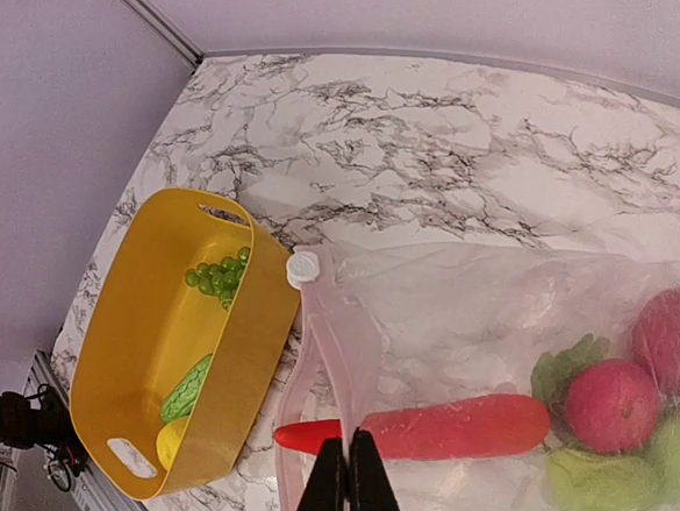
Please report how much more distance separates the camera from the spot at pixel x=55, y=250 than from the spot at pixel x=216, y=433.
[a] 18.0 centimeters [b] 55.4 centimeters [c] 31.6 centimeters
c
Pick the farther one: the spot at pixel x=393, y=255 or the spot at pixel x=72, y=456.
[a] the spot at pixel x=72, y=456 [b] the spot at pixel x=393, y=255
a
Which is closer to where the photo was taken from, the spot at pixel x=171, y=135 or the spot at pixel x=263, y=189?
[a] the spot at pixel x=263, y=189 [b] the spot at pixel x=171, y=135
a
what is distance of the spot at pixel x=177, y=419 to the camera
[a] 38.0 centimeters [b] 82.6 centimeters
a
